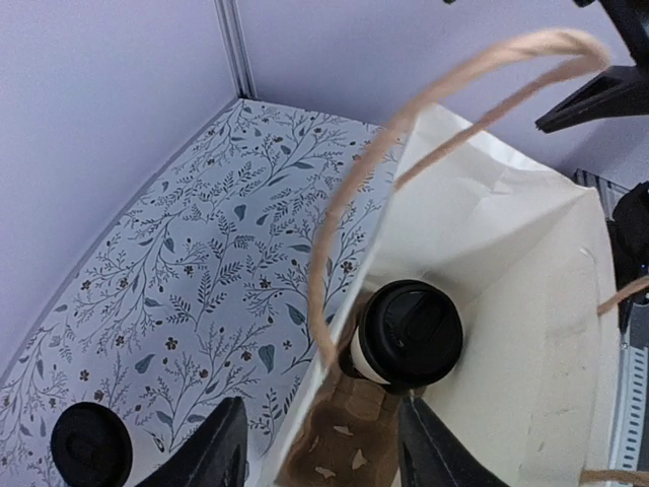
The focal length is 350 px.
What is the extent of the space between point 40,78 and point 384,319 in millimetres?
514

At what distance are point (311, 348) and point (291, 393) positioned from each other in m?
0.056

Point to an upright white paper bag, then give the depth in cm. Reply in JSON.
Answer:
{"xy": [507, 264], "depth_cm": 23.0}

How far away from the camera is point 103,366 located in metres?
0.369

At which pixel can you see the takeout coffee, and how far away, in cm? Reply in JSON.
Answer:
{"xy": [407, 335], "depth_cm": 24.4}

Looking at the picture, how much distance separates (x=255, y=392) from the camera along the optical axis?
0.351 metres

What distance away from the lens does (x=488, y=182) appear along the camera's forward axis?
0.181 metres

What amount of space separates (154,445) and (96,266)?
294 mm

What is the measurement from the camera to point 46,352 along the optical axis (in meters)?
0.378

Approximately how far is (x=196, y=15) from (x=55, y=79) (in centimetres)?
30.4

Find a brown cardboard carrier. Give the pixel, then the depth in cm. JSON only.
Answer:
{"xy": [336, 456], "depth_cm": 29.6}

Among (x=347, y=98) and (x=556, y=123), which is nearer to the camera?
(x=556, y=123)

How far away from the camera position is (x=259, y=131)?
2.038 feet

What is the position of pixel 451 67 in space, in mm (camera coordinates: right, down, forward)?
(220, -289, 508)

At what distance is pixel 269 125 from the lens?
2.073 ft

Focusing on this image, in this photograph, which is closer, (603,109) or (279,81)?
(603,109)

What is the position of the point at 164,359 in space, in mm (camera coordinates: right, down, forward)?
(-192, 148, 376)

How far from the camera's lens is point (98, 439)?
0.212m

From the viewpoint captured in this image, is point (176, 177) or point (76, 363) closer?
point (76, 363)

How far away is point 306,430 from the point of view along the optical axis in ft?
0.991
